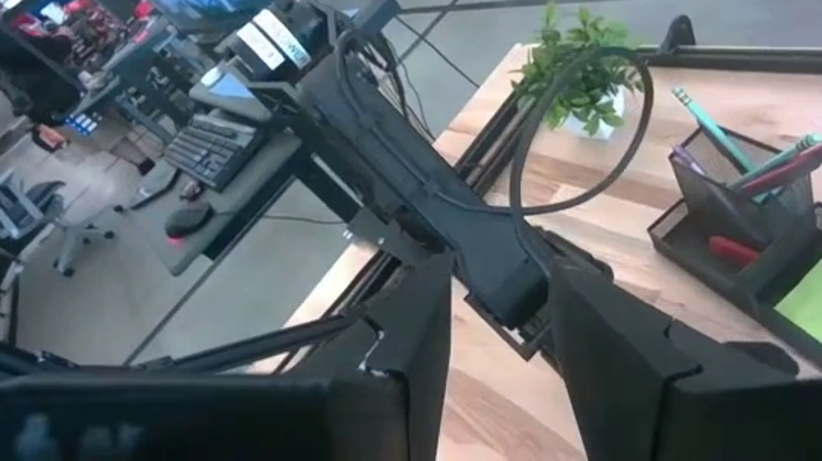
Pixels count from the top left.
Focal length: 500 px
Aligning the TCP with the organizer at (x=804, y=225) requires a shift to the right.
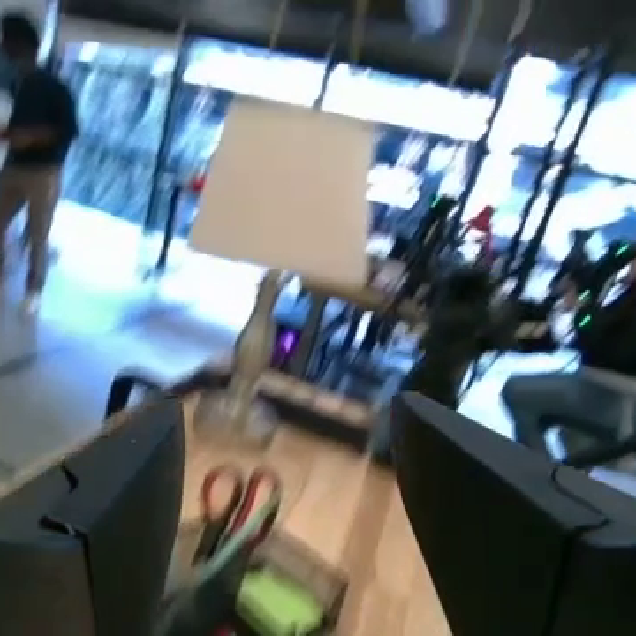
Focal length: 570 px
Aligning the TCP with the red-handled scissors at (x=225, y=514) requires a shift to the left.
